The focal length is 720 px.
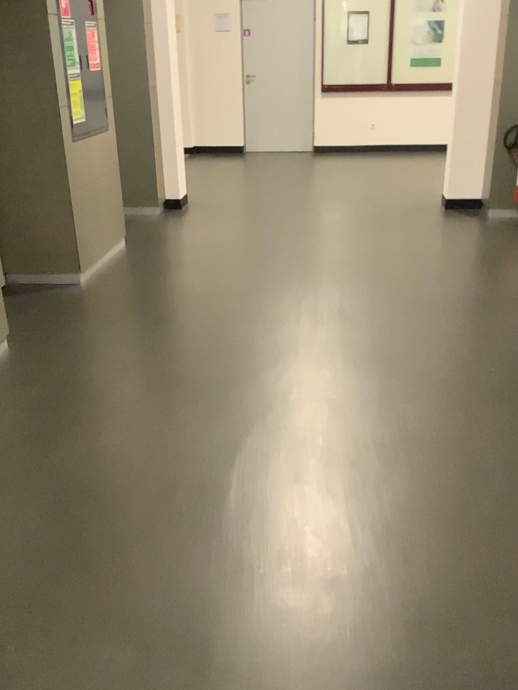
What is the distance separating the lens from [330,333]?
12.6ft

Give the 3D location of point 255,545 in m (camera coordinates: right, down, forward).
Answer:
(-0.01, 0.62, 2.23)

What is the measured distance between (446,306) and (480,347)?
0.62 m

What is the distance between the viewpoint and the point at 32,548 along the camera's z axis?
2.25m

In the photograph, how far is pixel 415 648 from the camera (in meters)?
1.83

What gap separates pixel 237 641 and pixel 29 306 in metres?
3.05

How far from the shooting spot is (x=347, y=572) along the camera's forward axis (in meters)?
2.11

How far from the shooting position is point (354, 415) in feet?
9.83

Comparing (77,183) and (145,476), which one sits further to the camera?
(77,183)

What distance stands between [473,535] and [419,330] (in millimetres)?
1740

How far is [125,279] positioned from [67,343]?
111 centimetres

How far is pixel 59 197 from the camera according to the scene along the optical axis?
14.8 feet

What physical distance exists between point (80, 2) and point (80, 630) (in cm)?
402

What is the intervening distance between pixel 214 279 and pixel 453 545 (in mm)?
2898

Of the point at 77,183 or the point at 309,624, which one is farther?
the point at 77,183

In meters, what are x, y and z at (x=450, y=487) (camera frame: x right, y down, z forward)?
(0.67, 0.50, 2.51)

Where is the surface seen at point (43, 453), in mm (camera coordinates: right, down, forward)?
(-827, 415, 2776)

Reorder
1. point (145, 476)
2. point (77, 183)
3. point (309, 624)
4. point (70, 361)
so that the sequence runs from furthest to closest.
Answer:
1. point (77, 183)
2. point (70, 361)
3. point (145, 476)
4. point (309, 624)

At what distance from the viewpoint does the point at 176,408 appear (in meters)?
3.09

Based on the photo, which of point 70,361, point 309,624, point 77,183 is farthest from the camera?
point 77,183

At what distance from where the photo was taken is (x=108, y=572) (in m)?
2.13

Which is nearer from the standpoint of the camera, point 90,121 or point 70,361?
point 70,361

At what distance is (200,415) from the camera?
119 inches
